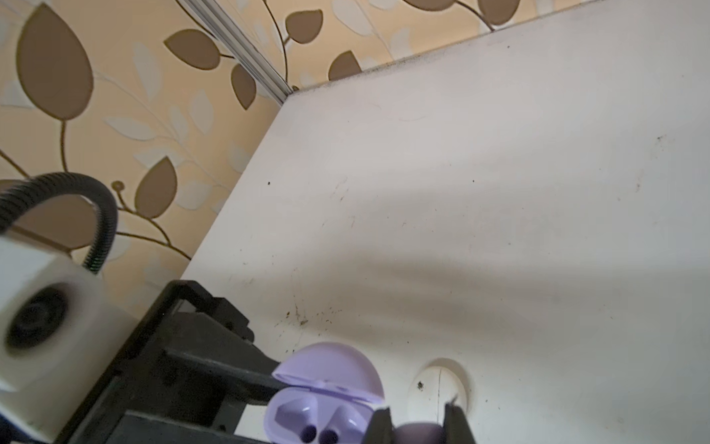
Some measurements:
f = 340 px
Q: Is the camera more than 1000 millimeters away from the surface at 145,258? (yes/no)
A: no
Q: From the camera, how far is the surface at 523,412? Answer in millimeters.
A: about 222 millimeters
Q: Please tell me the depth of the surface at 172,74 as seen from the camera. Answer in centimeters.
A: about 71.5 centimeters
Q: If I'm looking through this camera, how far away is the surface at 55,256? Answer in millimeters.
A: about 118 millimeters
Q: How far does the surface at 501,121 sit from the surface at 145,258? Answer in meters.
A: about 0.652 meters
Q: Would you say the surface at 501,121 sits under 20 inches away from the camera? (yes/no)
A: yes
